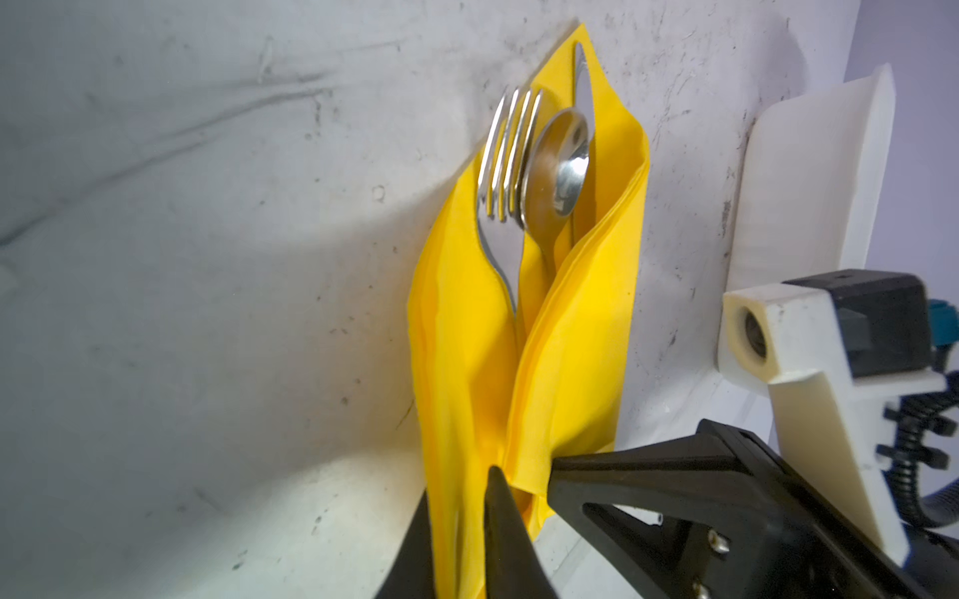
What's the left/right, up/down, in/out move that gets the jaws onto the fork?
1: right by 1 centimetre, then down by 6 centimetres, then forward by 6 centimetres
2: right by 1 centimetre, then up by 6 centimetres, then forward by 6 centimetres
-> 2
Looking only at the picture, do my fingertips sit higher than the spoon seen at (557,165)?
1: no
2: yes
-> 1
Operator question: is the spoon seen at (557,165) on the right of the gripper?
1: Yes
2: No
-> 1
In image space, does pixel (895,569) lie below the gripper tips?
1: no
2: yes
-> 2
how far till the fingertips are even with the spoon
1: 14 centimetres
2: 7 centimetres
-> 2
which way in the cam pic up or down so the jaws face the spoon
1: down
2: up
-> 2
